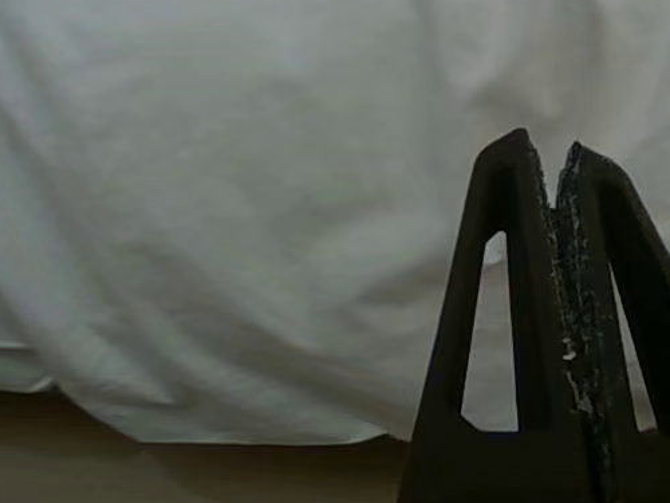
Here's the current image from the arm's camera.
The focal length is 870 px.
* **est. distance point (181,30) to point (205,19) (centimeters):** 1.4
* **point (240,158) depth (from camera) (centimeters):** 47.6
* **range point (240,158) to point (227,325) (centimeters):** 10.7
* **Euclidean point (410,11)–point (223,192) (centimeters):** 14.2
